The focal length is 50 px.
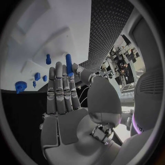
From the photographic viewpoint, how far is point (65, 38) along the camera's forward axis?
0.083 m

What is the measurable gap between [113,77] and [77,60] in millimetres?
2579

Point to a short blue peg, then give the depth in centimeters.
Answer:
[48,59], 8.8 centimeters

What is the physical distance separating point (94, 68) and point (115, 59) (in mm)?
1910

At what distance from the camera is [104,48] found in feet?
0.590

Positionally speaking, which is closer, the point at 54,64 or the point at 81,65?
the point at 54,64

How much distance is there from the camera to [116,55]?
1501mm

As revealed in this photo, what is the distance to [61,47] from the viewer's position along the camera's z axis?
0.099 metres

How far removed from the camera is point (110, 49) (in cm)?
20.1

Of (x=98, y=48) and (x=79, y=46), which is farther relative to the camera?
(x=98, y=48)

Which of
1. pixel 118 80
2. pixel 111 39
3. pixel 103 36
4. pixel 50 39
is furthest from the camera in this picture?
pixel 118 80

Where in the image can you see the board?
(34,41)

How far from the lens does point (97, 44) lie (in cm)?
15.0

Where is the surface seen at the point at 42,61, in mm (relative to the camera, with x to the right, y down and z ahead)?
(-112, -47, 100)

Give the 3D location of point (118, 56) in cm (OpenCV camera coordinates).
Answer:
(149.1, -81.8, 138.3)

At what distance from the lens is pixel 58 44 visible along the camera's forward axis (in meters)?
0.086

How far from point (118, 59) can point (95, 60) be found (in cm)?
192.6

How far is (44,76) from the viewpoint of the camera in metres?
0.154

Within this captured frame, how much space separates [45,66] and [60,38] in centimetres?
9.1
